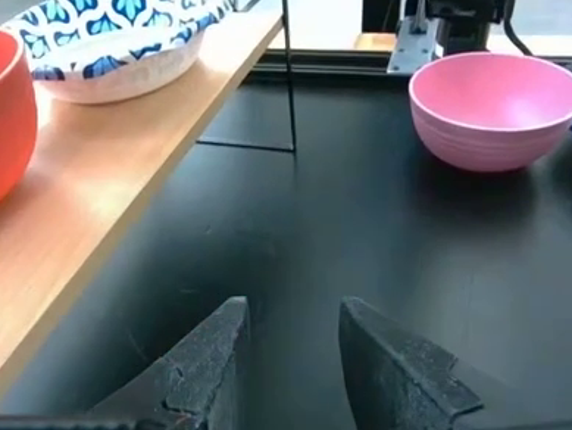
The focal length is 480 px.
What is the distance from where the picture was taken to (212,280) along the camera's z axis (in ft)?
1.31

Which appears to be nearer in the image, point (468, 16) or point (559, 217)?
point (559, 217)

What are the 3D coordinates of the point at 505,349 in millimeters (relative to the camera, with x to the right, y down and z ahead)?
(150, 93, 334)

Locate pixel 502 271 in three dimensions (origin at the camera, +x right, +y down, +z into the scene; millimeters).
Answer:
(169, 45, 385)

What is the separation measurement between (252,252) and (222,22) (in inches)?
8.13

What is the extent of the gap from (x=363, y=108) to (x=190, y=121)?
0.33 m

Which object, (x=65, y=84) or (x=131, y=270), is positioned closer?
(x=65, y=84)

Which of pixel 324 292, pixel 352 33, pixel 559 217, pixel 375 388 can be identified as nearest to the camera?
pixel 375 388

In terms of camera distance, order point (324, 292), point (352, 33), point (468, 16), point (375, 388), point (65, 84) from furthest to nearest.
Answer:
point (352, 33) → point (468, 16) → point (324, 292) → point (65, 84) → point (375, 388)

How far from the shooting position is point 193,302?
38.3 cm

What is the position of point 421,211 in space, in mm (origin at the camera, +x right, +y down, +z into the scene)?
(122, -3, 443)

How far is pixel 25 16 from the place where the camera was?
36.4 cm

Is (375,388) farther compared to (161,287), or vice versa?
(161,287)

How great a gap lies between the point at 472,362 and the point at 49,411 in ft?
0.97

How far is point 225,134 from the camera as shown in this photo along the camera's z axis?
1.863ft

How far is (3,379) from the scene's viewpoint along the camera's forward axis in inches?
6.89

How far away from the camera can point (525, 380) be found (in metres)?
0.32

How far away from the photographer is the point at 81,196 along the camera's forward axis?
25.0cm

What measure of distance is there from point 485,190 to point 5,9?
422.6cm

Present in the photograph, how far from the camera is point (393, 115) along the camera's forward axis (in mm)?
566

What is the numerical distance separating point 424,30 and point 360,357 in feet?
2.27

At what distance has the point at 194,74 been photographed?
13.95 inches

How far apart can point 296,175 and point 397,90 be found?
20.5cm
